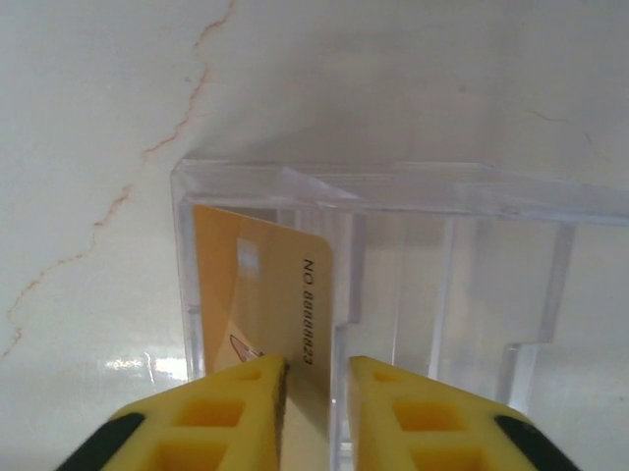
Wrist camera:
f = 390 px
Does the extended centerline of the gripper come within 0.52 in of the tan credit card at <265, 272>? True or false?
False.
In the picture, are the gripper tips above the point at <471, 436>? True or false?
True.
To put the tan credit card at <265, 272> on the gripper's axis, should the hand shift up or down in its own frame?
Move the gripper up.
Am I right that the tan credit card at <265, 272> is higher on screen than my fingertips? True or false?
True.
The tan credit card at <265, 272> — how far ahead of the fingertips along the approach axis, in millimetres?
Around 5 mm to go.
